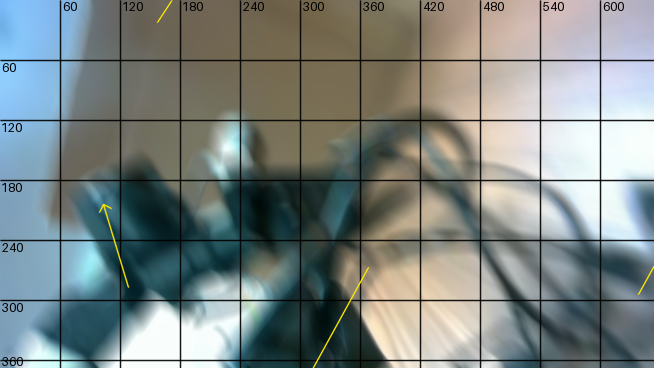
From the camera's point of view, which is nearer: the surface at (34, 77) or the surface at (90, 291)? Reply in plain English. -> I'd say the surface at (90, 291).
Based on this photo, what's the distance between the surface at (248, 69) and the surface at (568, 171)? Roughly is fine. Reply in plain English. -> Just about 722 mm.
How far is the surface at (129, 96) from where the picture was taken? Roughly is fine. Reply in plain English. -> I'd estimate 816 mm.
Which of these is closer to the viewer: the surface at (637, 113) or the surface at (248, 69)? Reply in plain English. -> It looks like the surface at (637, 113) is nearer.
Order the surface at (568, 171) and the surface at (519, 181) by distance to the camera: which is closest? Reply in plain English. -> The surface at (568, 171) is closer.
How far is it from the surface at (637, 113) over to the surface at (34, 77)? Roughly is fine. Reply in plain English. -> The distance is about 2738 mm.
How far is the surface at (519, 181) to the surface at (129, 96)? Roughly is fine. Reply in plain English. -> About 861 mm, straight-line.
